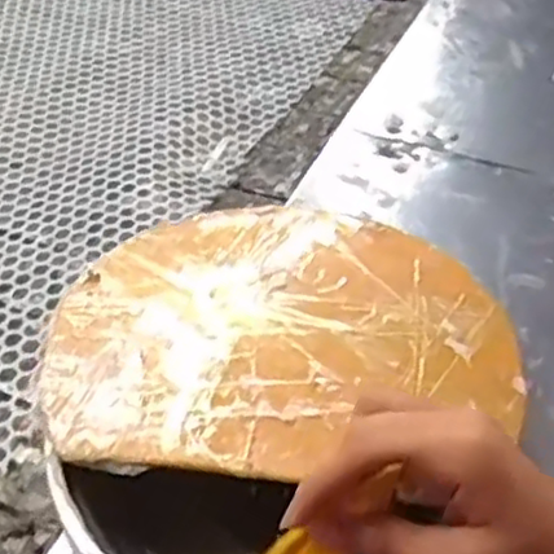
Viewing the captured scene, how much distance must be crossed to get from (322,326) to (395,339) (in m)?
0.039

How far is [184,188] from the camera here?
677 millimetres

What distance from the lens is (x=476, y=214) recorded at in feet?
2.054

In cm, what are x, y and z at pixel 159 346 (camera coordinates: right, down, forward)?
(-6.2, 3.6, 43.8)

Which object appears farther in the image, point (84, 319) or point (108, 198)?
point (108, 198)

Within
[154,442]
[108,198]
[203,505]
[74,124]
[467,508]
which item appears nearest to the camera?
[467,508]

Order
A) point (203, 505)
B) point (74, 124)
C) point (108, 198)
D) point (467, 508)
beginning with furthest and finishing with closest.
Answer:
point (74, 124)
point (108, 198)
point (203, 505)
point (467, 508)

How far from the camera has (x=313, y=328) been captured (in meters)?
0.446

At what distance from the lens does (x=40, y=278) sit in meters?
0.603

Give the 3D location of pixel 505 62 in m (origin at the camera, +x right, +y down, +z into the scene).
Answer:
(0.217, -0.204, 0.798)

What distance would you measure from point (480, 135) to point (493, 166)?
4.1 cm

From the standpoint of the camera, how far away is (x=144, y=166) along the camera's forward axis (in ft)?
2.271

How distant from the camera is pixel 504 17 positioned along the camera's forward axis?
0.855 metres

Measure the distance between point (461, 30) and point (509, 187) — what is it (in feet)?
0.801

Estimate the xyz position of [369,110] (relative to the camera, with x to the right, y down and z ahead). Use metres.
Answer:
(0.079, -0.143, 0.719)

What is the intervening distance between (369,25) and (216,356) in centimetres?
58.6

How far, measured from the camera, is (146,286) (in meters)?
0.470

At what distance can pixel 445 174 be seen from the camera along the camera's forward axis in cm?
67.3

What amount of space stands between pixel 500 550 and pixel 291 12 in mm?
726

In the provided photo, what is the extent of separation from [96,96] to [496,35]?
15.57 inches

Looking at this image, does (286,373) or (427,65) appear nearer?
(286,373)

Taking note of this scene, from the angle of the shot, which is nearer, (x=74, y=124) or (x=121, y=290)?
(x=121, y=290)

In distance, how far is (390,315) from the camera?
0.454 meters
